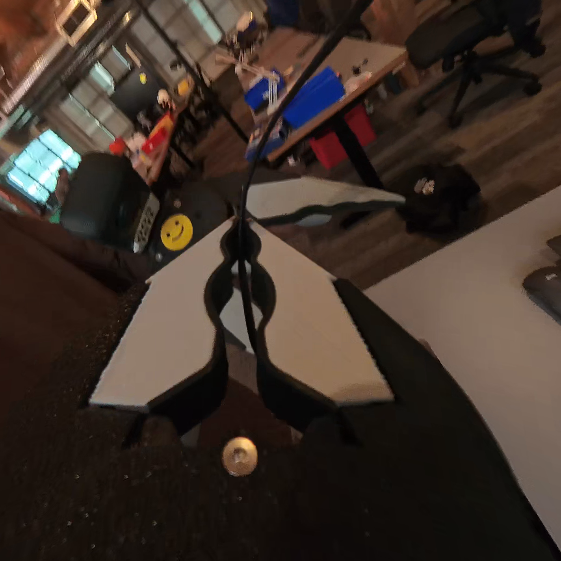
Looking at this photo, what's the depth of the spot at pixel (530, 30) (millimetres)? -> 1568 mm
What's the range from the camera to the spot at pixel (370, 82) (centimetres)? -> 142.4 cm
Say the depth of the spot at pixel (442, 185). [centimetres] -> 138.7 cm
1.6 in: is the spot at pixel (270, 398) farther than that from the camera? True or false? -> true
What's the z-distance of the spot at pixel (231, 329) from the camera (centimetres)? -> 20.2 cm
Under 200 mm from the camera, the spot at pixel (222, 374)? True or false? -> true
